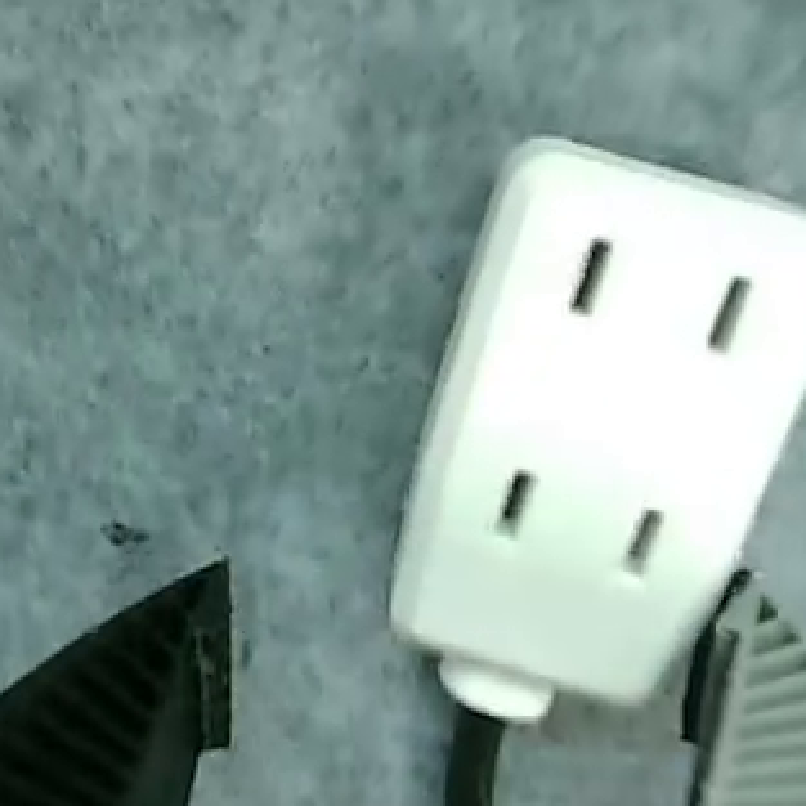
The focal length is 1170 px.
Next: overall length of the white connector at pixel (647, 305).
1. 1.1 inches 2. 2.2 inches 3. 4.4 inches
2
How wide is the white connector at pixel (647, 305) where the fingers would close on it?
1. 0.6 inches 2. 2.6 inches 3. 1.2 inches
3
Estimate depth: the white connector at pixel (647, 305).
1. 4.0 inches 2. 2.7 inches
1
